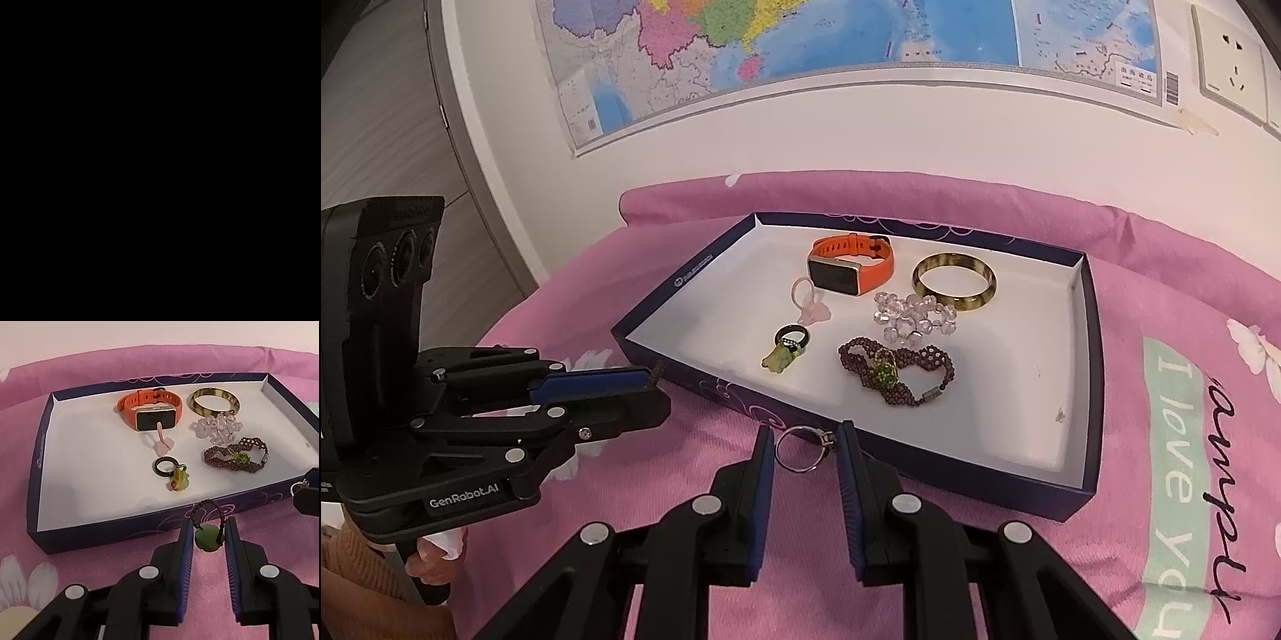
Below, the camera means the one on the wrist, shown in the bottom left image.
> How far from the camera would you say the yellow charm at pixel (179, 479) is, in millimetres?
199
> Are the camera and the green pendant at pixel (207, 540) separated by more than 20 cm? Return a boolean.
False
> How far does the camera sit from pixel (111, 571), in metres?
0.161
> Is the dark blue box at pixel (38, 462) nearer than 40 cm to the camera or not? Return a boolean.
True
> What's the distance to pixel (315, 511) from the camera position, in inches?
4.9
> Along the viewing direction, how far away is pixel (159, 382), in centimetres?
28.4
